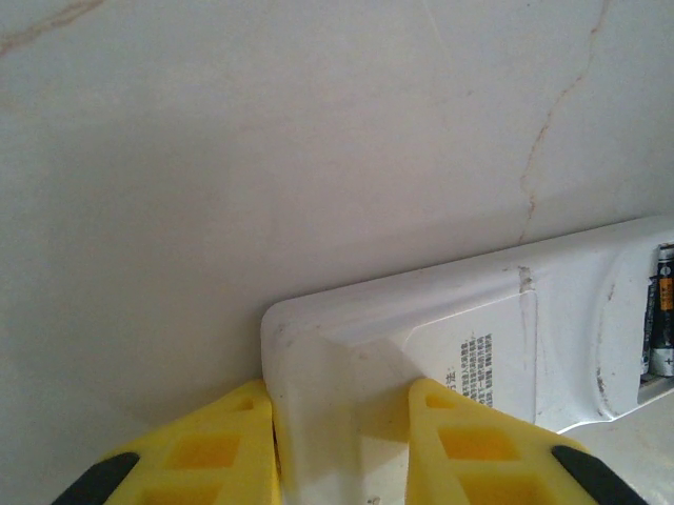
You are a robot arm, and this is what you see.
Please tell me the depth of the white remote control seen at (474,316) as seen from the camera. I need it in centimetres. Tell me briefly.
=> The range from the camera to the white remote control seen at (474,316) is 9.0 centimetres.
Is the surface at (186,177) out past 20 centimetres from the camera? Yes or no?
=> no
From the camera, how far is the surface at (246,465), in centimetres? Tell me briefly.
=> Looking through the camera, the surface at (246,465) is about 6.1 centimetres away.
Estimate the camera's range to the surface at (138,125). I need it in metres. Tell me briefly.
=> From where the picture was taken, the surface at (138,125) is about 0.072 metres away.
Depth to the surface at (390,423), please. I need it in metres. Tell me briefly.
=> The surface at (390,423) is at a depth of 0.084 metres.
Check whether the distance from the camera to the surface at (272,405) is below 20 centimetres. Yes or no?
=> yes
